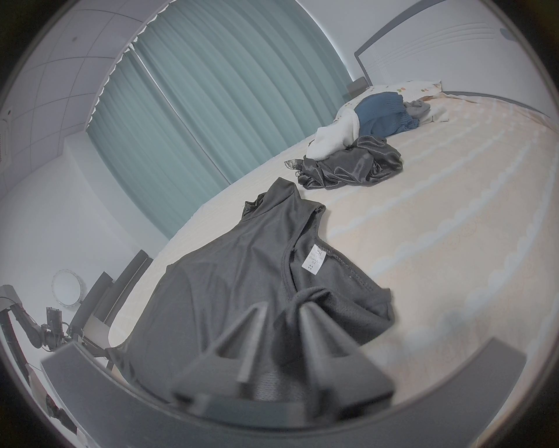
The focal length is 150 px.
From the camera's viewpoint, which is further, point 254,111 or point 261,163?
point 261,163

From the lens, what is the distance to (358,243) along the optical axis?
16.6 cm

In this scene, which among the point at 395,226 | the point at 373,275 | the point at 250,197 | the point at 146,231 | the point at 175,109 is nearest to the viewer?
the point at 373,275

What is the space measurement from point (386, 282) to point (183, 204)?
7.533 feet

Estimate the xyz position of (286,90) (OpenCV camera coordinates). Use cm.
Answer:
(7.3, -128.2, 115.7)

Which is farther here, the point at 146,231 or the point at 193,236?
the point at 146,231

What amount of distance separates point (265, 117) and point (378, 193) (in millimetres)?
1526

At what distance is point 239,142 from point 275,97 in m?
0.591

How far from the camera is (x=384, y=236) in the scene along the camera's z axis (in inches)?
5.91

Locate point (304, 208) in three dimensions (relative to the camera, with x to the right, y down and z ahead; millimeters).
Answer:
(45, -27, 267)

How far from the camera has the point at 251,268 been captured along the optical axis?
0.233 m

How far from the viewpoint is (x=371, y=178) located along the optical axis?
22.6 cm

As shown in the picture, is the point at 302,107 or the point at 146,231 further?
the point at 146,231

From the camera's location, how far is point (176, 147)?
1.458 meters

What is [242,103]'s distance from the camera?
123.1 centimetres

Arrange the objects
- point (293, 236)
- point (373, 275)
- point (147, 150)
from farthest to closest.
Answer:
1. point (147, 150)
2. point (293, 236)
3. point (373, 275)

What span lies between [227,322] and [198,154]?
6.063 ft

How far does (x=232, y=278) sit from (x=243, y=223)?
0.168 m

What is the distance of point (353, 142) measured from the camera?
279 mm

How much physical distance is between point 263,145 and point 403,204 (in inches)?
61.64

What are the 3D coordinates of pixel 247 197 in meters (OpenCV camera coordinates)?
(-0.137, -0.114, 0.630)

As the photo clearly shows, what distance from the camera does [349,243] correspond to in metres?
0.174

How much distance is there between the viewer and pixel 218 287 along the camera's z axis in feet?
0.787
